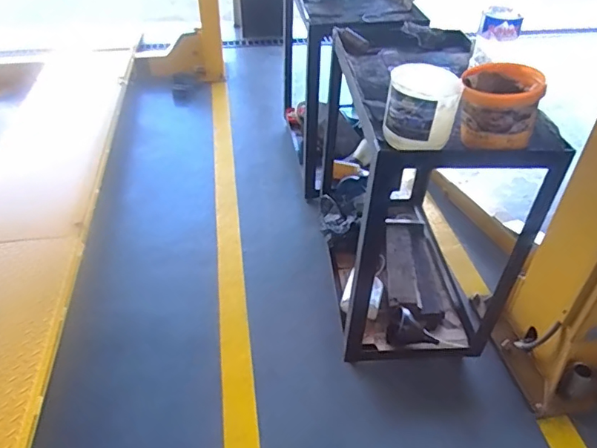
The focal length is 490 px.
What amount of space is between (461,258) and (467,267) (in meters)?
0.051

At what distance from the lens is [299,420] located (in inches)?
61.46

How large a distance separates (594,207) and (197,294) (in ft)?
4.619

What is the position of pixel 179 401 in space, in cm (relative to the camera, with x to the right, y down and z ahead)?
(-40.1, 59.7, 165.5)

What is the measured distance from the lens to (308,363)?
168.1 cm

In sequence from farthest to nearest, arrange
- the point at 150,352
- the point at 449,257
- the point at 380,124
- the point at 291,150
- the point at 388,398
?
the point at 291,150
the point at 449,257
the point at 150,352
the point at 388,398
the point at 380,124

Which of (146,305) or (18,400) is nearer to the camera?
(18,400)

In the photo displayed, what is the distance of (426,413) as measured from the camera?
1.478 m

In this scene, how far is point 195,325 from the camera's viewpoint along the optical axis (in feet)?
6.132

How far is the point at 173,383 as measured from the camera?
170.2 centimetres

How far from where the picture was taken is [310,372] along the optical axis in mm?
1657

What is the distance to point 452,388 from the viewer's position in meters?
1.578

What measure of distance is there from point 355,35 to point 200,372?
1357 mm

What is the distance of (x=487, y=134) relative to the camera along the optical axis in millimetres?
1176

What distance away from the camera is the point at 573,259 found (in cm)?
147.5

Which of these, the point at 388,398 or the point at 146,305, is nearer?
the point at 388,398

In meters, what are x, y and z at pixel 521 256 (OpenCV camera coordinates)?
(0.612, 0.088, 1.351)

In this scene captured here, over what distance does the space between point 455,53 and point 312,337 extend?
118.2cm

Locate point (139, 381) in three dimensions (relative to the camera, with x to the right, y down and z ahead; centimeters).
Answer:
(-55.5, 54.9, 171.4)

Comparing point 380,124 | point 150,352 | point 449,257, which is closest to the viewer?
point 380,124

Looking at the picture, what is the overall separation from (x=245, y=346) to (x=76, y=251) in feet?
2.525

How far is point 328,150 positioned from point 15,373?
4.750ft

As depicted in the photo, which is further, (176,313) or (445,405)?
(176,313)
